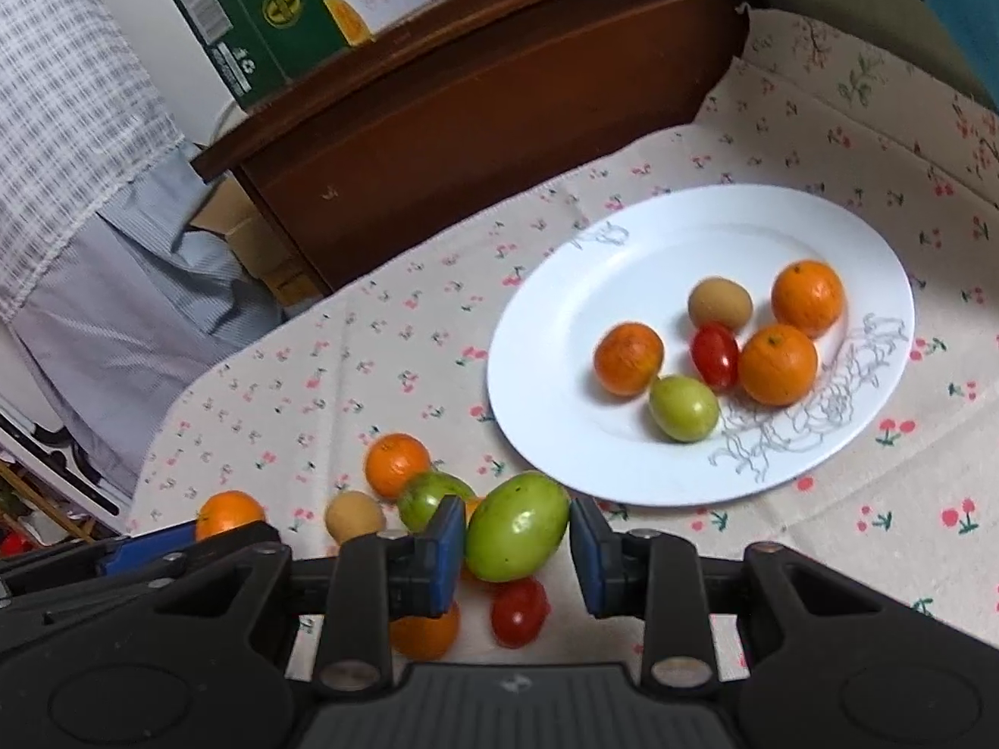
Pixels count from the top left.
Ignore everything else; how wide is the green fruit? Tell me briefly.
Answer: Just about 2.7 cm.
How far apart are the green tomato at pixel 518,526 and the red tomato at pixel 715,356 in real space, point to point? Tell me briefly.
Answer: About 11.6 cm.
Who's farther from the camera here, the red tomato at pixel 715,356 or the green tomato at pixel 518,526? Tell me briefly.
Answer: Probably the red tomato.
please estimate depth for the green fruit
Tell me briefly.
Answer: Maybe 20.3 cm.
